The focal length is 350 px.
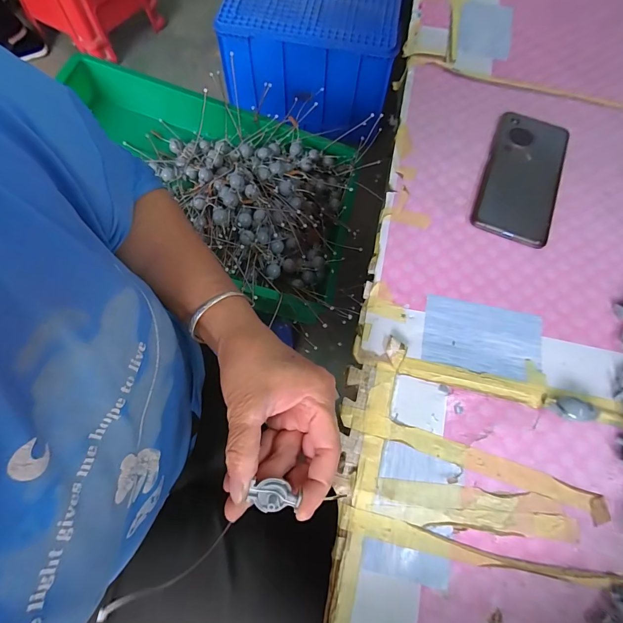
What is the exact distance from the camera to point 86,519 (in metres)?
0.220

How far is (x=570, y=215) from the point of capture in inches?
14.31

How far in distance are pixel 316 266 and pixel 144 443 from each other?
39.4 cm

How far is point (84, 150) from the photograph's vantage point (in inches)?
9.32

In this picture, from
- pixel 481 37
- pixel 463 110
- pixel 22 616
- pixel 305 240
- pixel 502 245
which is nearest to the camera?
pixel 22 616

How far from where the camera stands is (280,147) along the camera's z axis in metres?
0.672

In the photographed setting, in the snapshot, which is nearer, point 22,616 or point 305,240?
point 22,616

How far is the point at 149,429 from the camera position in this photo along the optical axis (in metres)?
0.276

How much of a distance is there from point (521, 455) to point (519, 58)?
479 millimetres

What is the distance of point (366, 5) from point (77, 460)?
138.5 centimetres

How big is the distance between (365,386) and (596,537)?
0.207 m

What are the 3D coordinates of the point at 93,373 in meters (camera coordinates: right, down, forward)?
(-0.135, 0.038, 0.215)

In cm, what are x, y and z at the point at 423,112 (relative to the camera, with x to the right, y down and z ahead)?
(13.3, -23.5, 41.2)

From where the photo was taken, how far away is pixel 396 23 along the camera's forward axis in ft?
3.452

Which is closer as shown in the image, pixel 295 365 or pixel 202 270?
pixel 295 365

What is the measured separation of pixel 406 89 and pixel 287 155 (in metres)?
0.301

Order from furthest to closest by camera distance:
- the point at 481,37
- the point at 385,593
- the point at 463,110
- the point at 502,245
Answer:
the point at 481,37 > the point at 463,110 > the point at 502,245 > the point at 385,593

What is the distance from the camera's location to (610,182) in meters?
0.382

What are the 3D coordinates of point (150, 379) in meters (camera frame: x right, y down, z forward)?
(-0.122, 0.052, 0.263)

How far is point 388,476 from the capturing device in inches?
11.12

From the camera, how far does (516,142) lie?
38.6 centimetres

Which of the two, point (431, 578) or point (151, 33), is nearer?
point (431, 578)

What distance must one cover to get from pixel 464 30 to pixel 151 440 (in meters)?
0.611
